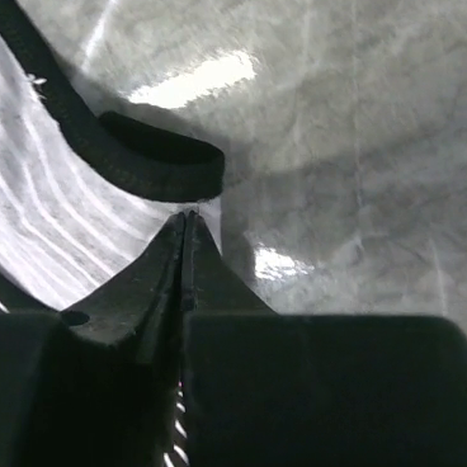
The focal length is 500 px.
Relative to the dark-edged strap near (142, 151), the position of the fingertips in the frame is lower.
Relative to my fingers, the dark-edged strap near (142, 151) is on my left.
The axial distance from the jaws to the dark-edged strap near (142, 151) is 3.1 cm.
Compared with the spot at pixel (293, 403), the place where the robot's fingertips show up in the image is higher.
